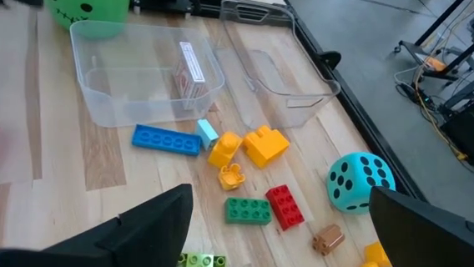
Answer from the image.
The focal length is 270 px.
1. In a left-right mirrored copy of the photo, which side of the green brick at (x=246, y=210) is the cyan die at (x=360, y=172) on, right or left?
Left.
2. Which half of the picture (left or right) would you mask so that the cyan die at (x=360, y=172) stays visible?
Left.
